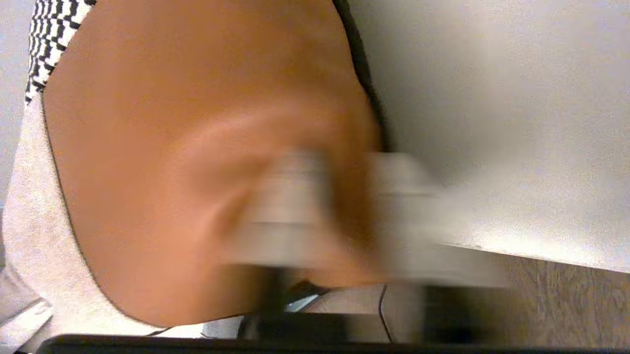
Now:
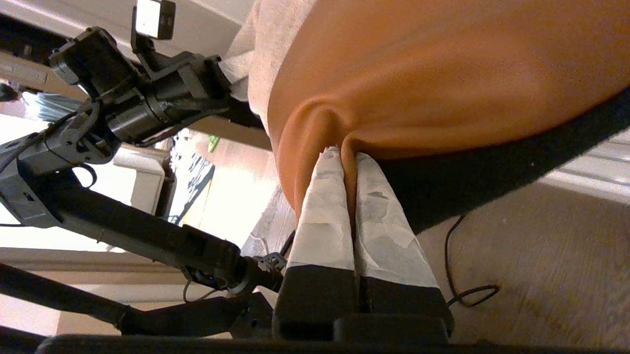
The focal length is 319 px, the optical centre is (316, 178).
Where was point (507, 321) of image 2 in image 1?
out of view
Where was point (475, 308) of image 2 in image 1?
out of view
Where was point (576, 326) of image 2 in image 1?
out of view
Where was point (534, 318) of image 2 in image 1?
out of view
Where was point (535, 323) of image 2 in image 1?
out of view
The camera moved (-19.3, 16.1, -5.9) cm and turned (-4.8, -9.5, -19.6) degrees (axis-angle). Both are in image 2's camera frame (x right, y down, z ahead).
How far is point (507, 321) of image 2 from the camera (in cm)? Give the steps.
In image 1: out of view, so can't triangulate
Estimated depth ≈ 70.9 cm
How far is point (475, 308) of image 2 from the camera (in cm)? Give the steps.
In image 1: out of view, so can't triangulate
Estimated depth ≈ 77.0 cm
